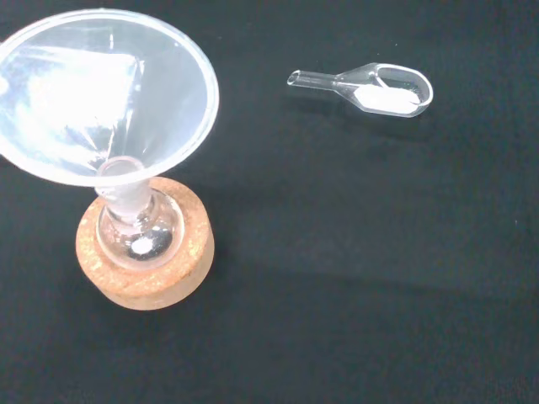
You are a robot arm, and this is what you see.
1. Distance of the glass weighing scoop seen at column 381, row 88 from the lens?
386 mm.
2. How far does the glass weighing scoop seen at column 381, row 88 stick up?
21 mm.
